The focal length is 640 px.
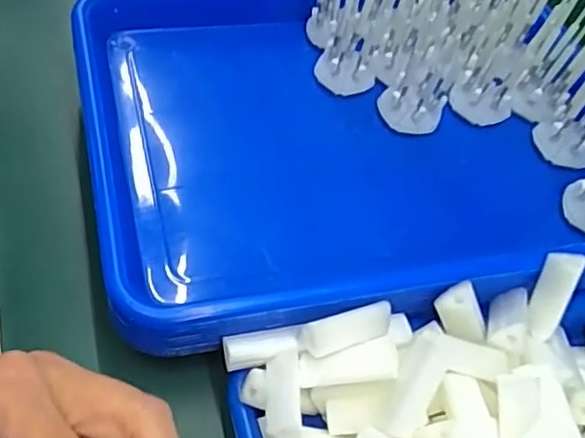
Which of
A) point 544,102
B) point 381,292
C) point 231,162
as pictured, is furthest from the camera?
point 544,102

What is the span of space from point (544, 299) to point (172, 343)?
19.5 centimetres

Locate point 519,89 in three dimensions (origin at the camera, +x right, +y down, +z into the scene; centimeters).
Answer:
(14.4, -8.3, 44.9)

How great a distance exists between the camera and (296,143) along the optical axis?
0.421 meters

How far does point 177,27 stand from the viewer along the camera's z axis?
17.40 inches

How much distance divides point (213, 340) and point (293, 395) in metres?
0.050

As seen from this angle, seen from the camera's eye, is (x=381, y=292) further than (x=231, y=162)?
No

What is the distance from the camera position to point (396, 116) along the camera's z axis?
42.0 centimetres

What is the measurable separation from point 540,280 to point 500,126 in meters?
0.125

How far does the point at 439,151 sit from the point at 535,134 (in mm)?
64

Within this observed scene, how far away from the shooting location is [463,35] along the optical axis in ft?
1.469

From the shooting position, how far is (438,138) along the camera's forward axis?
0.429 meters

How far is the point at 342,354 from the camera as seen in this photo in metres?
0.315

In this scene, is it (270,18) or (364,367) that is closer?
(364,367)

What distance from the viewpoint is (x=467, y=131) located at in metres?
0.436

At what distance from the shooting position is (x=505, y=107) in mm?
439

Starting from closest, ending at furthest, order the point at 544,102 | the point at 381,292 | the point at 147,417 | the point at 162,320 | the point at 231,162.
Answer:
the point at 147,417 < the point at 162,320 < the point at 381,292 < the point at 231,162 < the point at 544,102

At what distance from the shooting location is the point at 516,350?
1.095 feet

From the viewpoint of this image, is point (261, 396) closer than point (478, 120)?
Yes

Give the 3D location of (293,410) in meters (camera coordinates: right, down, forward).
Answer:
(0.000, 0.091, 0.302)

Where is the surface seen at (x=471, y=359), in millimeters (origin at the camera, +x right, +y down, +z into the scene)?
(84, 68, 322)

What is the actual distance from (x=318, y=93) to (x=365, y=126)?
40 millimetres

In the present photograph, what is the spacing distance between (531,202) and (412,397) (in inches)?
6.88
